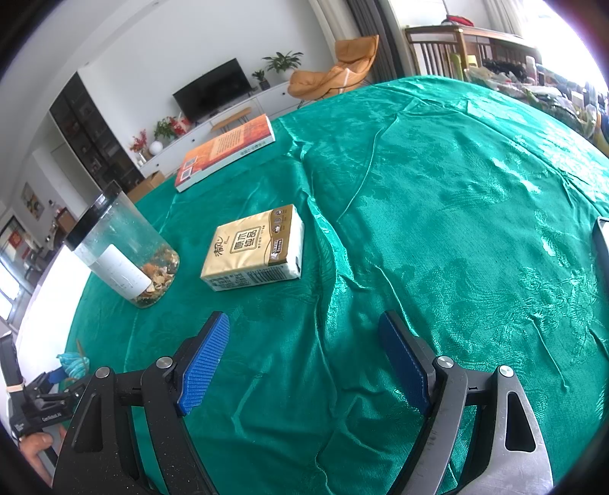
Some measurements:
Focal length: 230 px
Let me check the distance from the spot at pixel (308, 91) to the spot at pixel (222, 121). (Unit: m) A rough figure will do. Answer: About 1.18 meters.
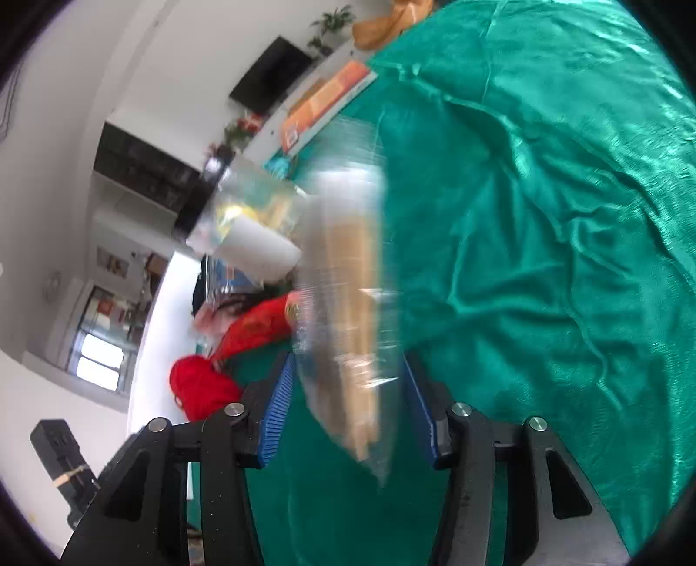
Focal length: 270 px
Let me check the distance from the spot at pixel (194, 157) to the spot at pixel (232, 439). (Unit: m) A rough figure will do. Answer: About 3.60 meters.
